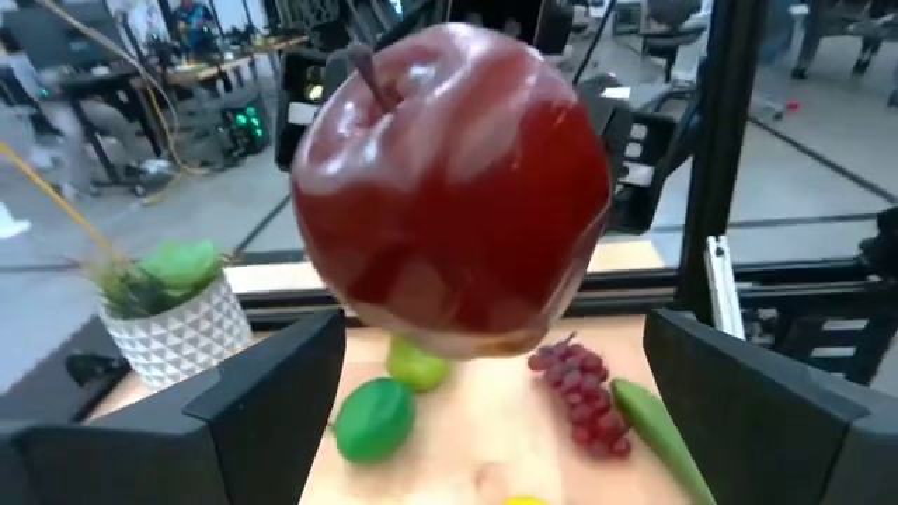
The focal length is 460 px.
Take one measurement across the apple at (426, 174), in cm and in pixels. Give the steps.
Physical size ≈ 7.2 cm
Endpoints: (312, 124), (593, 249)
Size in pixels = √((593 - 312)² + (249 - 124)²) = 308 px
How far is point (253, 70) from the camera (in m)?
5.017
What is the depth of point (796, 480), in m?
0.066
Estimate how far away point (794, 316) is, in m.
0.541
